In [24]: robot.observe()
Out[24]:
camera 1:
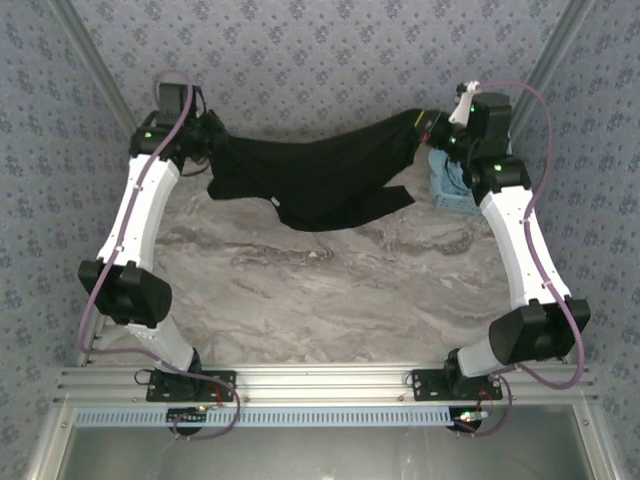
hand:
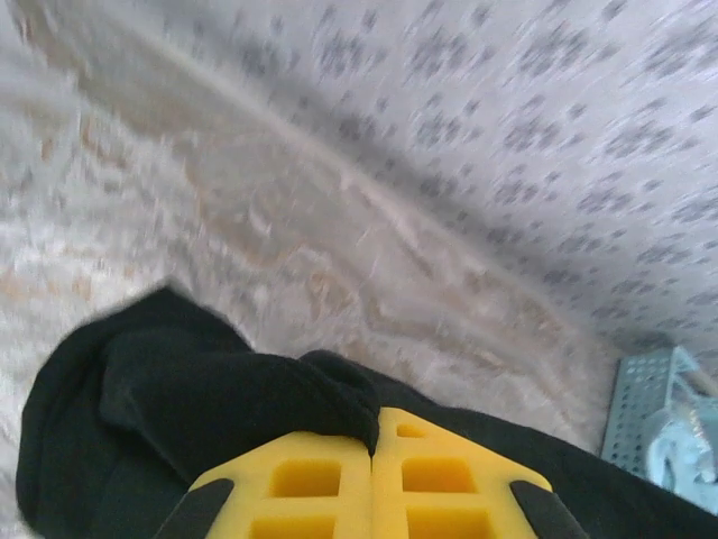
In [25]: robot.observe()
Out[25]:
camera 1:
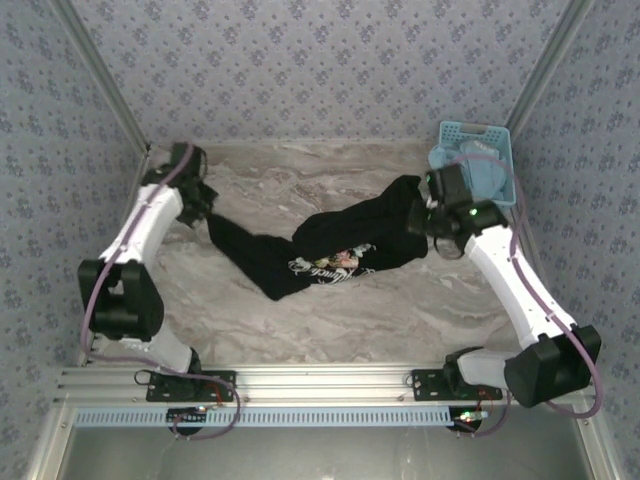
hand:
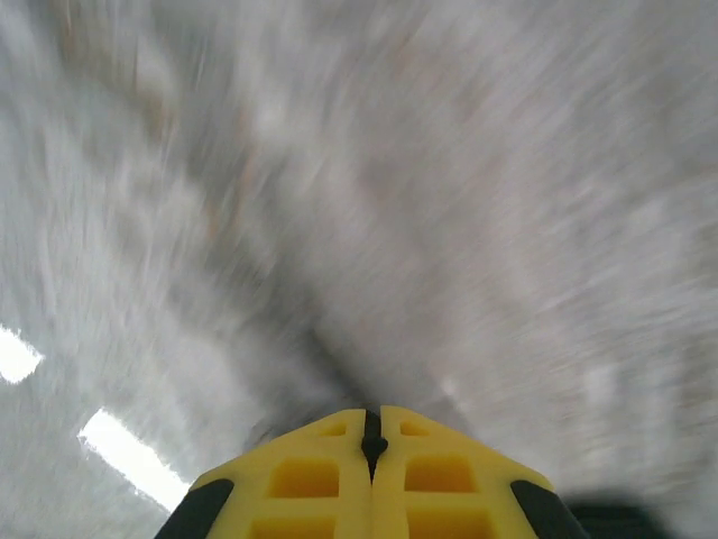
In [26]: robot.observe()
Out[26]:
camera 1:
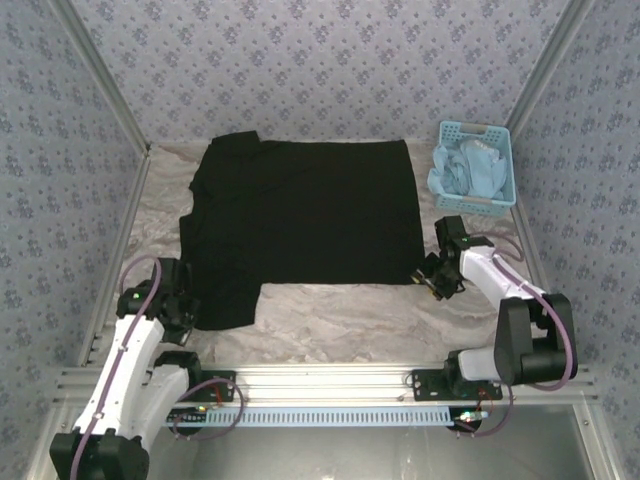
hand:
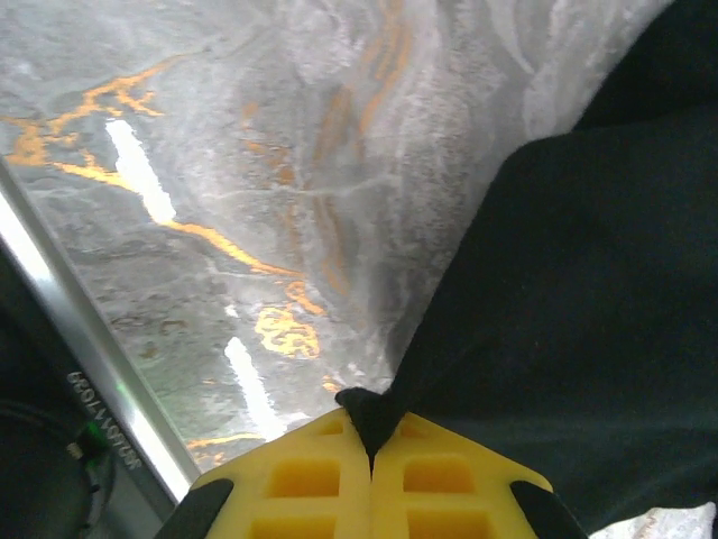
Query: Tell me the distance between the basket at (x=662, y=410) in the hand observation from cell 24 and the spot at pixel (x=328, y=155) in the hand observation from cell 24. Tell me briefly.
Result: I get 53.9cm.
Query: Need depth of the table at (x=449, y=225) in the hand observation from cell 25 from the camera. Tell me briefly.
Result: Around 24.3cm.
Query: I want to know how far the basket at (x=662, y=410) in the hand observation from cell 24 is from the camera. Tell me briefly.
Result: Around 57.3cm.
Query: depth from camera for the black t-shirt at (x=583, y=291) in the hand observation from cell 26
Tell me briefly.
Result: The depth is 16.4cm.
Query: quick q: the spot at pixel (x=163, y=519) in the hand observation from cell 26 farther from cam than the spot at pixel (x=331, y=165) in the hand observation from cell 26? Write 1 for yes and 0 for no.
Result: 1
